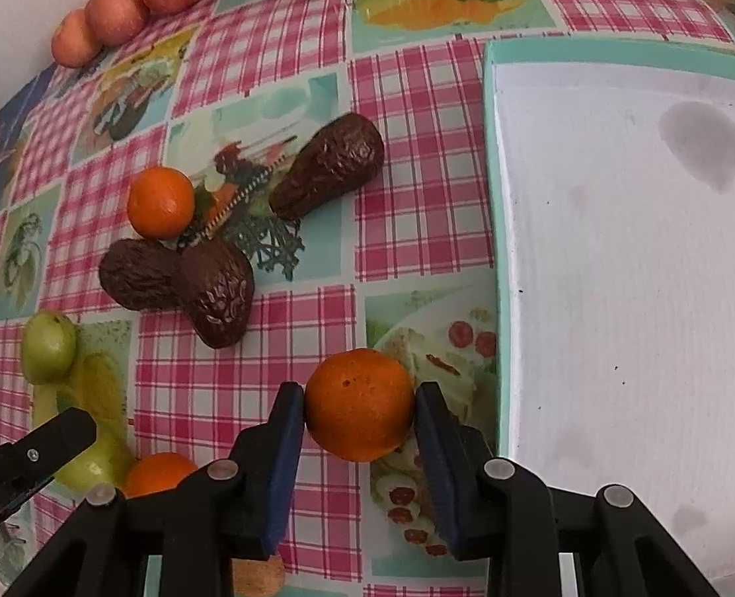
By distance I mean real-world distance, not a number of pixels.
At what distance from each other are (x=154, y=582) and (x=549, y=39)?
321 millimetres

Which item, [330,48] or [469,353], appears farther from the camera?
[330,48]

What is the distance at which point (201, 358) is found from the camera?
0.18 metres

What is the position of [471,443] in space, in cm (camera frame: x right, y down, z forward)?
(2.5, 3.5, 9.0)

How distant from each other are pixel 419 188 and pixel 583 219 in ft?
0.23

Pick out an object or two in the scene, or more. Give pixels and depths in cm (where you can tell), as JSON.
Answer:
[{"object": "white tray", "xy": [496, 260]}, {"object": "orange", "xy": [160, 203], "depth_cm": 17.5}]

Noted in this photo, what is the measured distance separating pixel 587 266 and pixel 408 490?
107 millimetres

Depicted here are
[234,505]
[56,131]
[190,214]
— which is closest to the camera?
[234,505]

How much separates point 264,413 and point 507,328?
0.340 ft

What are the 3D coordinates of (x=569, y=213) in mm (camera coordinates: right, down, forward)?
(80, -33, 143)

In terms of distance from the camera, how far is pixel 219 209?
0.20 meters

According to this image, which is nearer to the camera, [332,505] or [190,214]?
[332,505]

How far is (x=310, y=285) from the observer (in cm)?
17.0

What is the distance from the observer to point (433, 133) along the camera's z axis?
172mm

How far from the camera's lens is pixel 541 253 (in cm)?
14.3

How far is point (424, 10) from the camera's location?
18.9 cm

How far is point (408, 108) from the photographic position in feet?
0.58

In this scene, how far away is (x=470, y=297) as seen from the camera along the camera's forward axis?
5.91 inches
